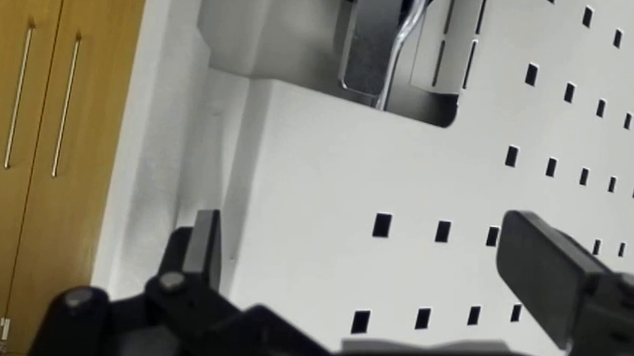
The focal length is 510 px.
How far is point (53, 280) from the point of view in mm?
2327

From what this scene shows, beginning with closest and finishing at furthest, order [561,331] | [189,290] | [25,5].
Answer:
[189,290]
[561,331]
[25,5]

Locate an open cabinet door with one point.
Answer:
[300, 171]

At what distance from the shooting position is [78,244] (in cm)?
235.4

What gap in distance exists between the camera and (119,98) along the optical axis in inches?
92.60

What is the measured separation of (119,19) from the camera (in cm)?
231.7

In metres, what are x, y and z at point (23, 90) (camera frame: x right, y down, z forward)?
(-1.345, -0.400, 2.198)

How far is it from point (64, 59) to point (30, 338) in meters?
1.33

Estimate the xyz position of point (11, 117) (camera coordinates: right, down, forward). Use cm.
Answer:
(-139.7, -27.9, 219.0)

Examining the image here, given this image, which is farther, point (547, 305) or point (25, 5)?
point (25, 5)

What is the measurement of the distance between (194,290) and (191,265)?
0.046 ft

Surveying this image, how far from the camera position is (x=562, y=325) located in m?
0.14

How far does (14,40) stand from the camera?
85.25 inches

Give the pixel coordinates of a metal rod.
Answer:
[412,21]

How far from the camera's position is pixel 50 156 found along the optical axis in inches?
89.23

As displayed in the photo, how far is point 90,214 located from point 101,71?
0.69 metres

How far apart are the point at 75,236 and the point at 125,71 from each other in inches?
32.65

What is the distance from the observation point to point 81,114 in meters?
2.30

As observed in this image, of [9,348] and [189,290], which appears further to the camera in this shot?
[9,348]
